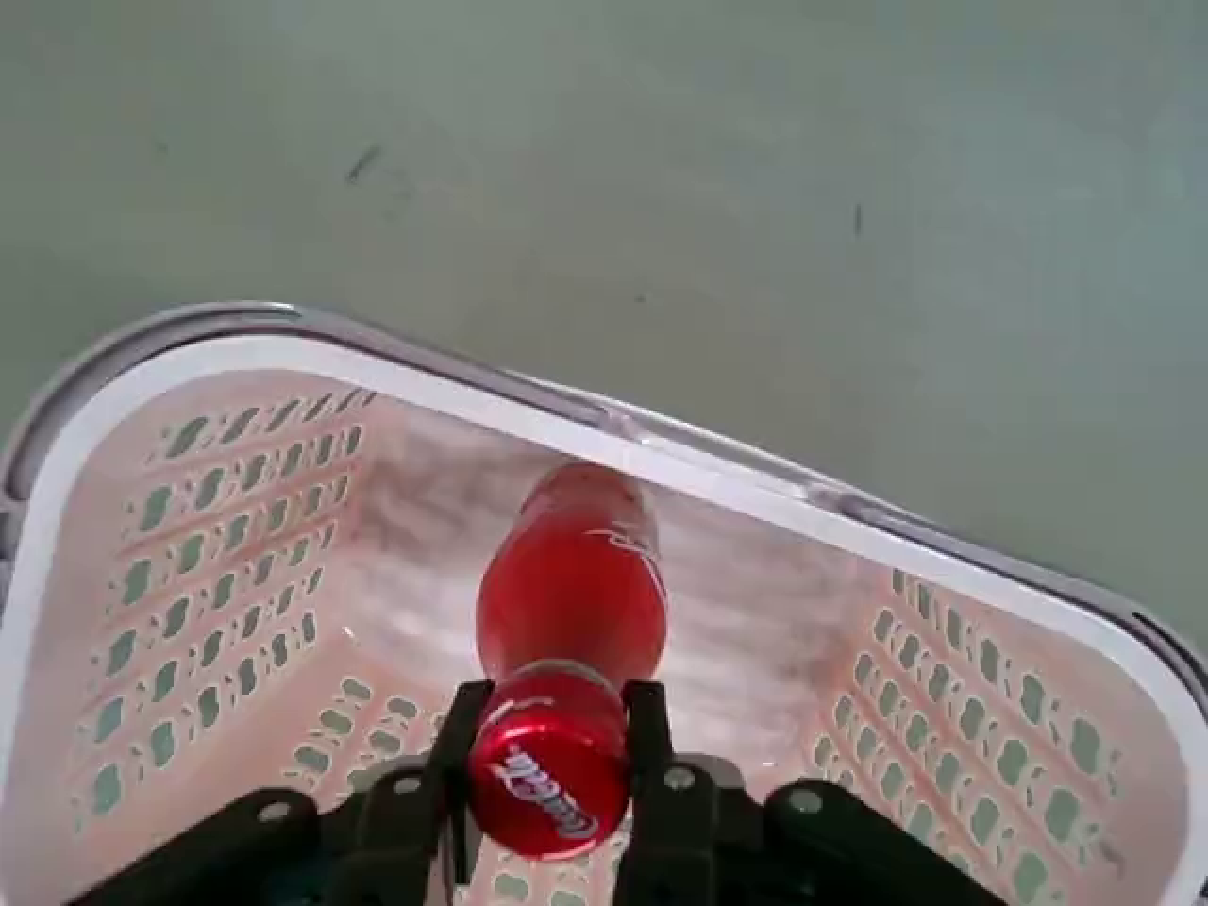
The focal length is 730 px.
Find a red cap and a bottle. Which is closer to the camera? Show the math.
Red cap: pixel (548, 755), depth ≈ 11.6 cm
Bottle: pixel (572, 595), depth ≈ 16.9 cm
Depths: 11.6 < 16.9
Closer to the camera: red cap
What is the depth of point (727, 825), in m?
0.10
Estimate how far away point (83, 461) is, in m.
0.15
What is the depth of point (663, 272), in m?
0.30
